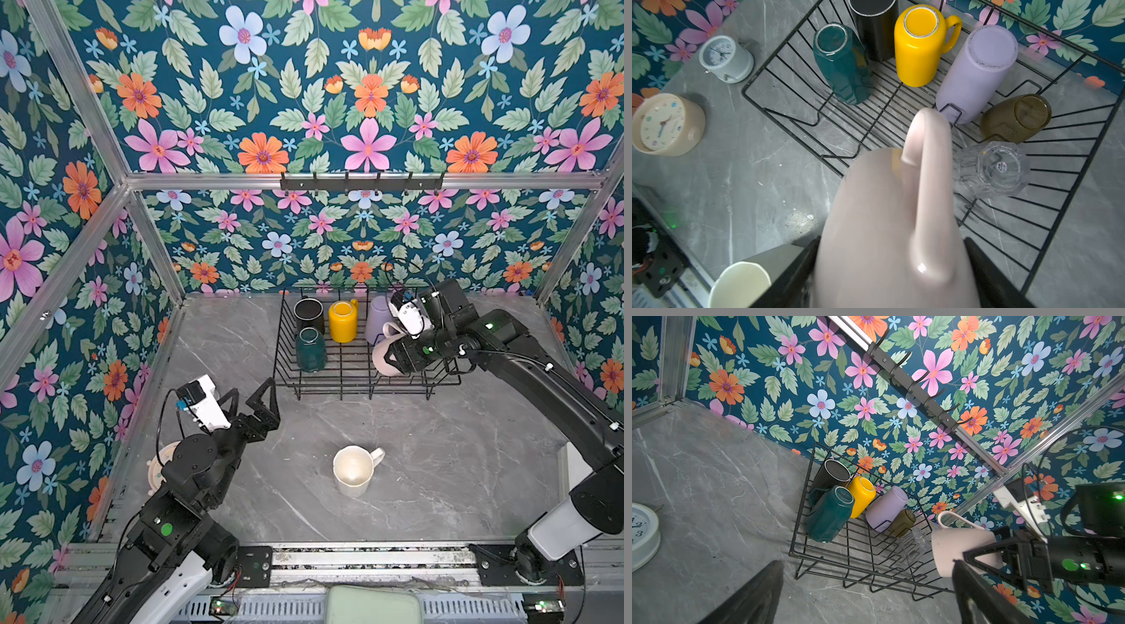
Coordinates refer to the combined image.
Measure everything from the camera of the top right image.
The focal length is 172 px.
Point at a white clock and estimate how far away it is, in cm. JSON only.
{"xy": [723, 58], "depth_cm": 37.4}
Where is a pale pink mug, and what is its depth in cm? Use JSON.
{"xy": [872, 213], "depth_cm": 6.9}
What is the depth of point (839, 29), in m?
0.243
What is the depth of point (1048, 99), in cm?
34.6
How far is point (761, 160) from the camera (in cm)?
36.4
